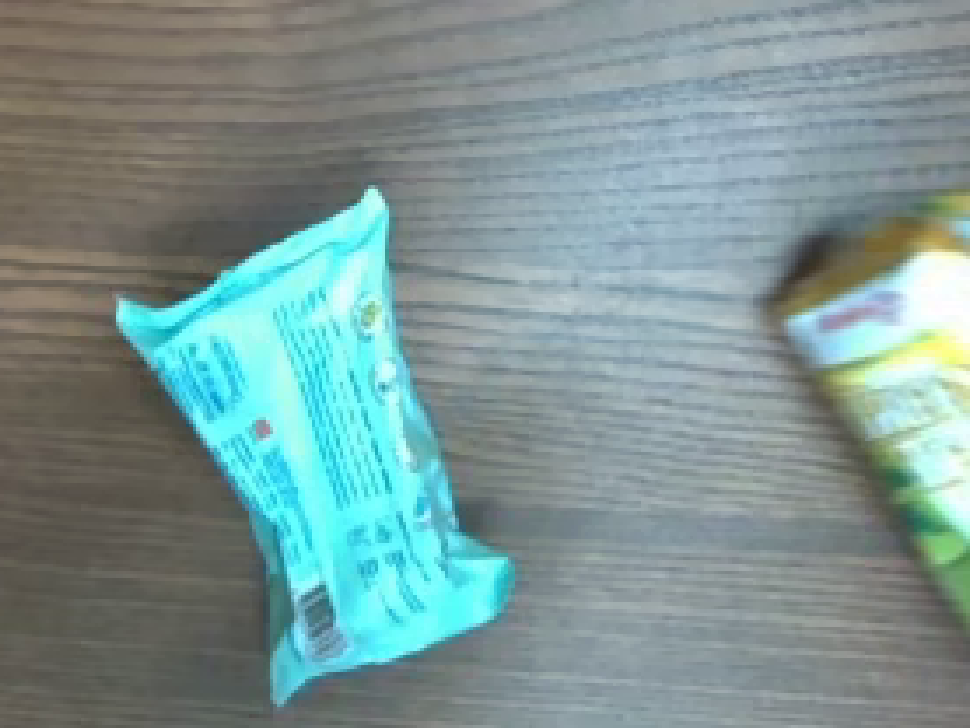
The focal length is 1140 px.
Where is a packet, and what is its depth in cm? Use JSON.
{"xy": [271, 355], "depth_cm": 31.5}
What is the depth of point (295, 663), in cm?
32.2
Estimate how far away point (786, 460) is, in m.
0.343
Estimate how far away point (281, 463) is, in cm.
31.4
